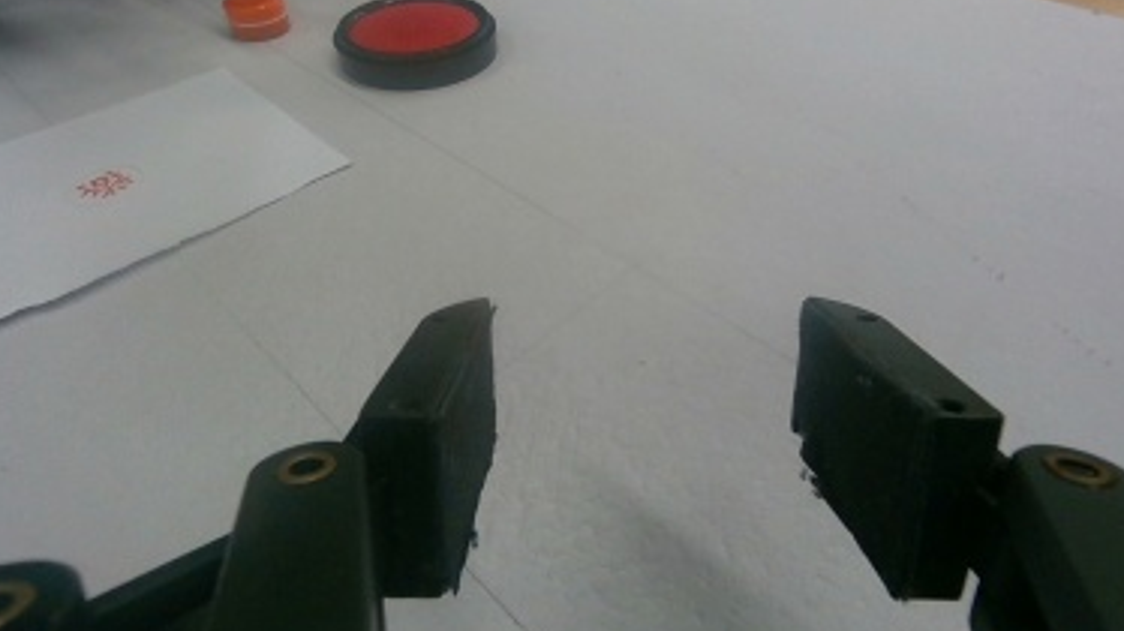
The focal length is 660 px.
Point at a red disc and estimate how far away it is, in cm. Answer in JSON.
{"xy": [413, 28], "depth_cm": 28.0}
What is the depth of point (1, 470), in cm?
14.8
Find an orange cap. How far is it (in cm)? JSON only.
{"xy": [253, 4], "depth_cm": 29.2}
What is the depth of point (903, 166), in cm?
23.0
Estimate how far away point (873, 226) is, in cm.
20.7
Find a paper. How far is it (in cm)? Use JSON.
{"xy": [103, 187], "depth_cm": 22.0}
